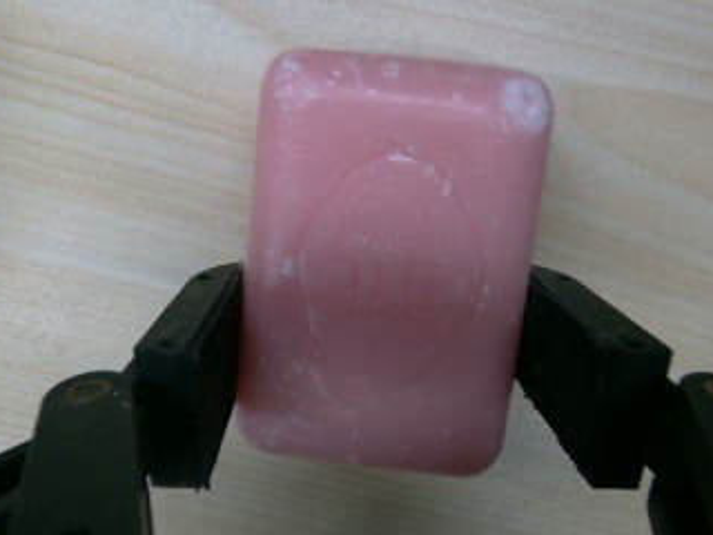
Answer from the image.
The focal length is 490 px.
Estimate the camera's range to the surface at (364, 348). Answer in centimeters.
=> 8.1 cm
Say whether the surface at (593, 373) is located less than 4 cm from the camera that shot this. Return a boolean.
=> false
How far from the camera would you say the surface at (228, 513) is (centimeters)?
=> 12.6 cm
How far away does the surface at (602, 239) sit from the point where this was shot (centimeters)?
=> 11.6 cm
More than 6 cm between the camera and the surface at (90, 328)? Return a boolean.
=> true
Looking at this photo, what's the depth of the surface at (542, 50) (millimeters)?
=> 110 mm
